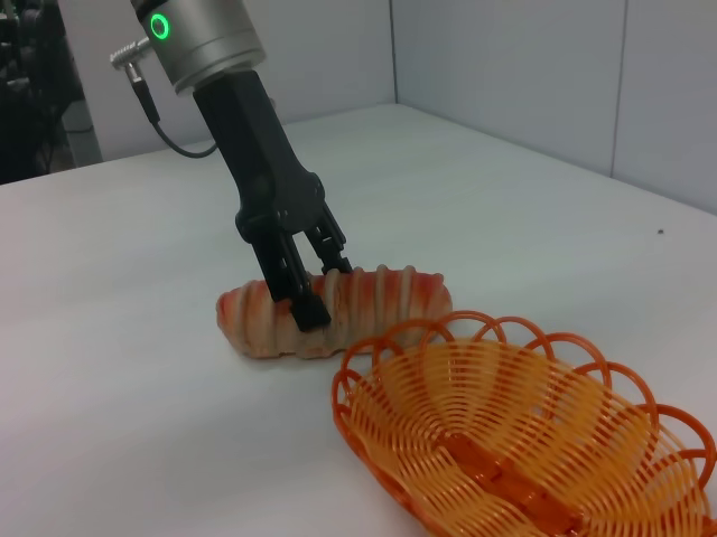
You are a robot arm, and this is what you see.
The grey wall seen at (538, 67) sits 705 millimeters from the camera.
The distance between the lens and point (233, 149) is 347 millimeters.
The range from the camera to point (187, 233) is 621 millimeters.
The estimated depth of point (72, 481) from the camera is 340 millimeters.
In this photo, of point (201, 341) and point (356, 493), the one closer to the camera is point (356, 493).
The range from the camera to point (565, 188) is 632 millimeters.
